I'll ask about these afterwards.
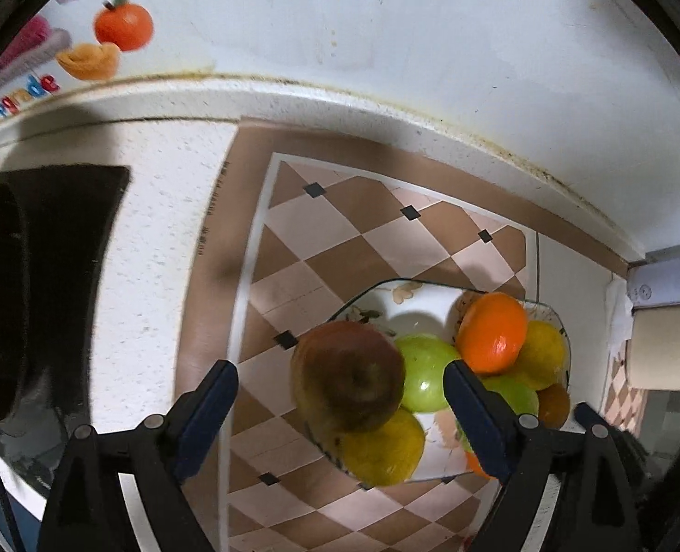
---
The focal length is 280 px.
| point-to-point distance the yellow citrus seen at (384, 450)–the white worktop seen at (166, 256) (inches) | 8.1 |
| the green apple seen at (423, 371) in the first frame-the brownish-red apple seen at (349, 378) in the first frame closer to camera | brownish-red apple |
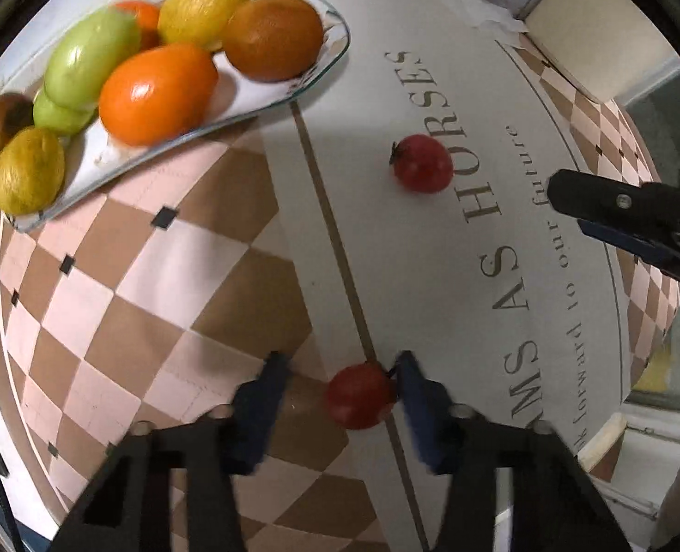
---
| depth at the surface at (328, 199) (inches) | 5.4 |
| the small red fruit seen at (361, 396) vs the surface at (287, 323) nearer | small red fruit seen at (361, 396) |
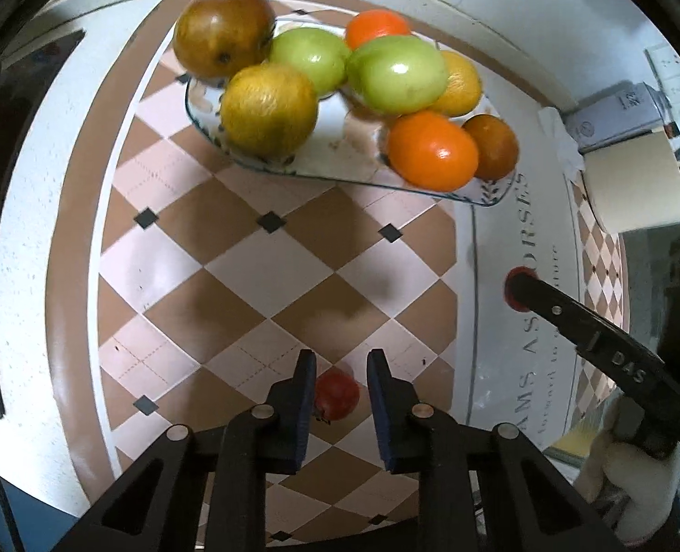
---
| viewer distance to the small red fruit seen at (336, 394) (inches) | 5.9 |
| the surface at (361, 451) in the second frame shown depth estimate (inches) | 4.8 |
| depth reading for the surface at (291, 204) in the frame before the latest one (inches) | 5.3 |
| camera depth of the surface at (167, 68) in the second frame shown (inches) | 3.0 |
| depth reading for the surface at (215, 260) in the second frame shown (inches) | 5.0 |
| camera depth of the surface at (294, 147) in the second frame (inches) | 5.5 |
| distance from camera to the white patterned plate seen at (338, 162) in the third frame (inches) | 7.0 |
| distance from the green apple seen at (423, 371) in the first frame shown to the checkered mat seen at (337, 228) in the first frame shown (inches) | 4.9 |
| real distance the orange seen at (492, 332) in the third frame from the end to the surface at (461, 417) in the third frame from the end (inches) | 3.6 |
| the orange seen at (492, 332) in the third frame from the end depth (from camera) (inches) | 6.4 |
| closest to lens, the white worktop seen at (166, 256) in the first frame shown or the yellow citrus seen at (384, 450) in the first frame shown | yellow citrus |
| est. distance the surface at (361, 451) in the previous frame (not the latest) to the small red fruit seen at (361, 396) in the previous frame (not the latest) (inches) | 1.8 |
